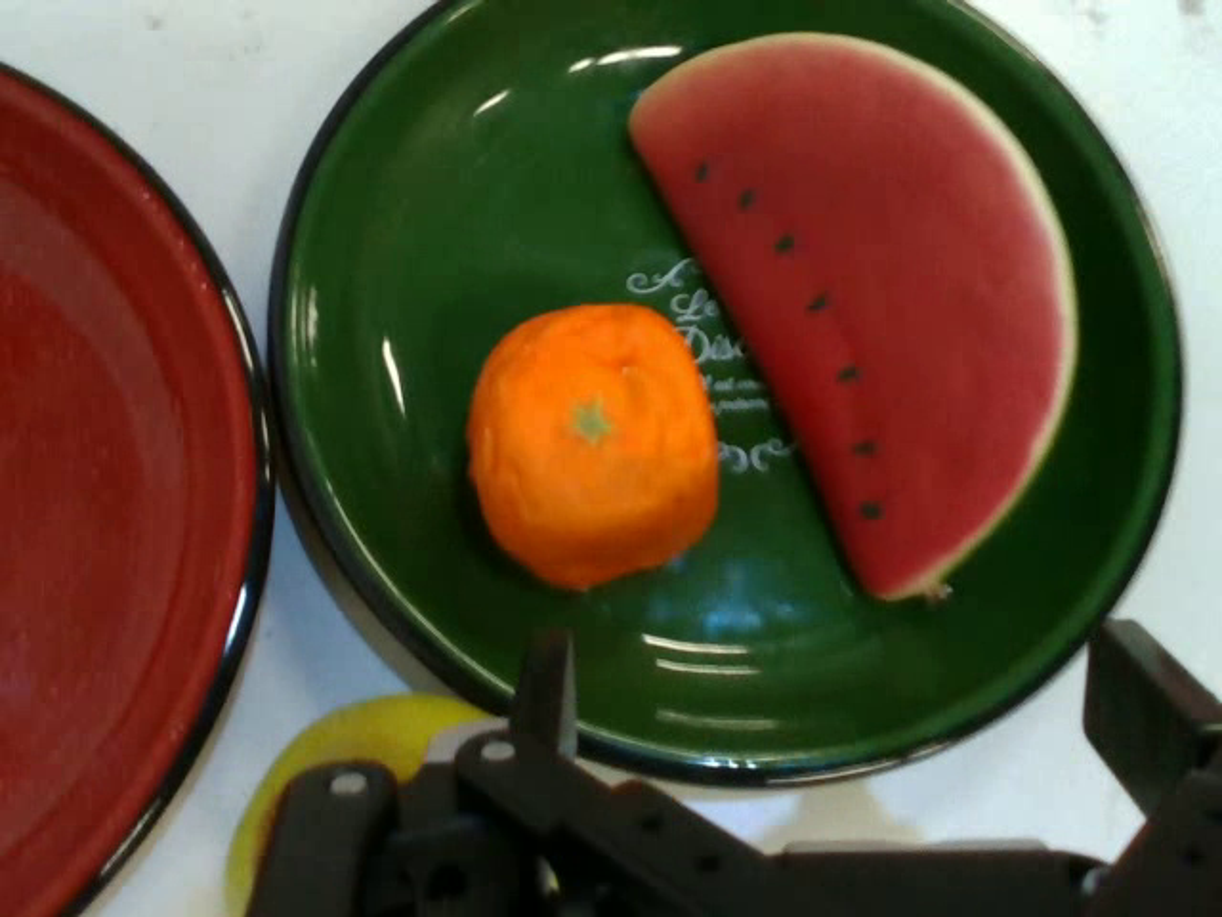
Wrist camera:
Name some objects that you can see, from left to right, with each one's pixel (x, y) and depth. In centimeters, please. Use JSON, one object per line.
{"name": "red plate", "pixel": [136, 482], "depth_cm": 28.5}
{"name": "yellow fruit", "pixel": [398, 732], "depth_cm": 23.3}
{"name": "green plate", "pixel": [480, 174], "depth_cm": 31.2}
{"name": "orange fruit", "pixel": [592, 438], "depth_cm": 25.0}
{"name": "red watermelon slice", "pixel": [892, 260], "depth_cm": 28.1}

